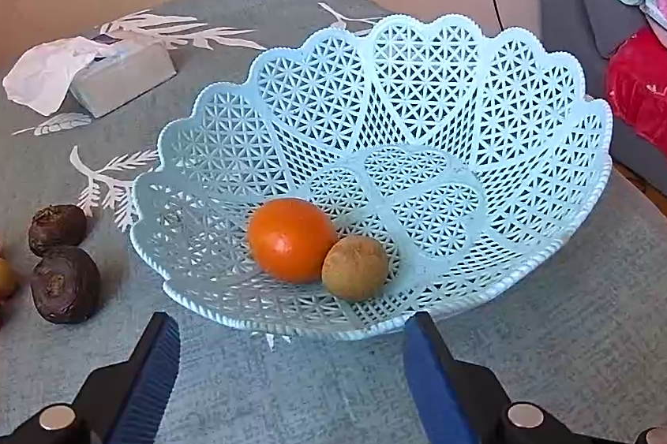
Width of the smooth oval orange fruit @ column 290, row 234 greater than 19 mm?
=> Yes
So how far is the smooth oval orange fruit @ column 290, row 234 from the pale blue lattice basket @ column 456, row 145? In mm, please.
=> Approx. 114 mm
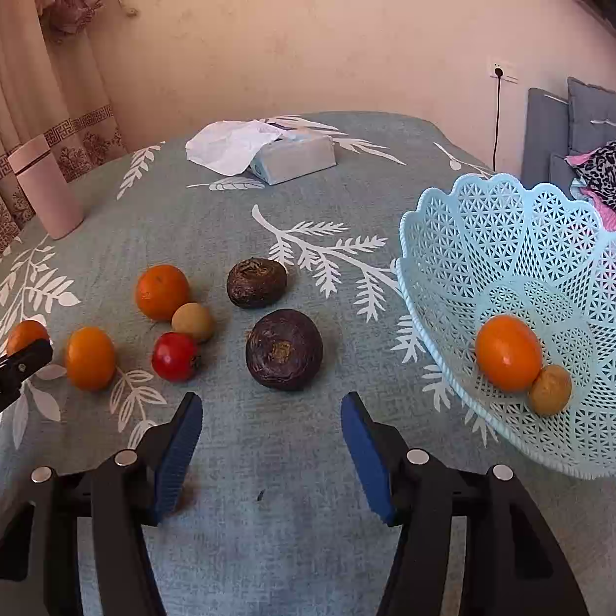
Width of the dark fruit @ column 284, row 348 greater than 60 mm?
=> No
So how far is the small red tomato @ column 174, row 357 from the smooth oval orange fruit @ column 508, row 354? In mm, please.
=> Approx. 174 mm
